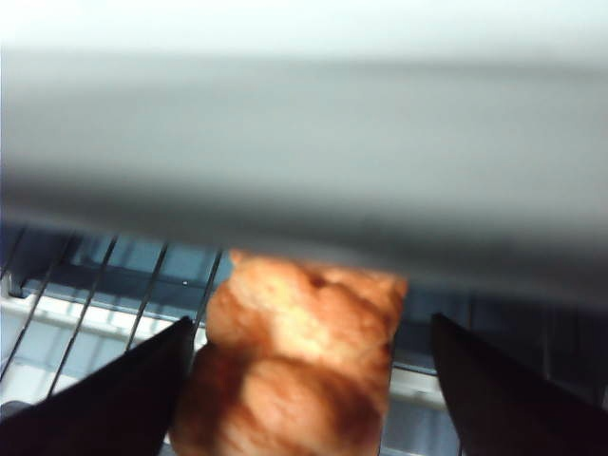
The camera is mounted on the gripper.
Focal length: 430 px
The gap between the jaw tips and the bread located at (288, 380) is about 3.7 cm.
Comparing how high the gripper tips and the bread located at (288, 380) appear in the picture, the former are higher.
